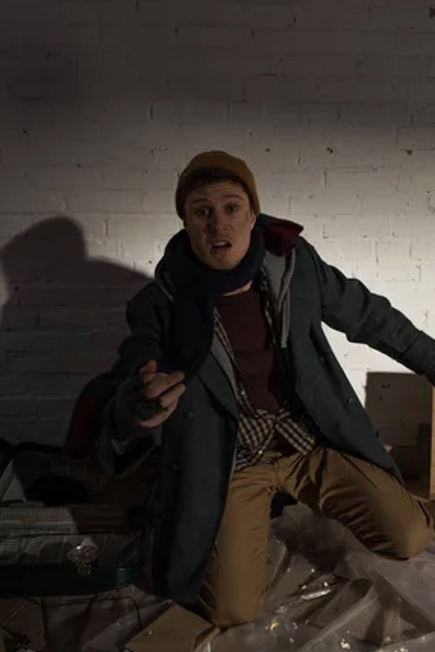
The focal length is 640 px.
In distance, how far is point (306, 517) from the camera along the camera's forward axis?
1964 mm

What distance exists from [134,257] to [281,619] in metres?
1.25

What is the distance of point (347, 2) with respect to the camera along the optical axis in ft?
6.74

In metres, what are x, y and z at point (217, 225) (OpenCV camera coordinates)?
(0.00, -0.25, 1.55)

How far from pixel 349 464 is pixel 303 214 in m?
0.89

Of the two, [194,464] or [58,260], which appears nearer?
[194,464]

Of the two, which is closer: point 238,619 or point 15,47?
point 238,619

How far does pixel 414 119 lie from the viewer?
214 centimetres

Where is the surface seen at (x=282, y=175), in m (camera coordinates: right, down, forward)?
(0.22, -0.51, 2.17)

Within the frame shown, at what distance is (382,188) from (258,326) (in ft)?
2.76

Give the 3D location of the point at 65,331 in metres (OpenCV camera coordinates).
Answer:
(-0.54, 0.02, 2.29)

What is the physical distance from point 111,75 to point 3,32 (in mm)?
359

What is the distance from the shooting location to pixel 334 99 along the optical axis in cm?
212

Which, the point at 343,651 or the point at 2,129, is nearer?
the point at 343,651

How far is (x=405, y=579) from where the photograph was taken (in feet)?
5.40

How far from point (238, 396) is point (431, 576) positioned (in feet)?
2.29

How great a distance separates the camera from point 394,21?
81.5 inches

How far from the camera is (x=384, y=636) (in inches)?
60.0

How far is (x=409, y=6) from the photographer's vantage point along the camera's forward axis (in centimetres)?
206

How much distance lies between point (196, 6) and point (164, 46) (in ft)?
0.52

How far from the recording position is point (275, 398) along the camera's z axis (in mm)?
1730
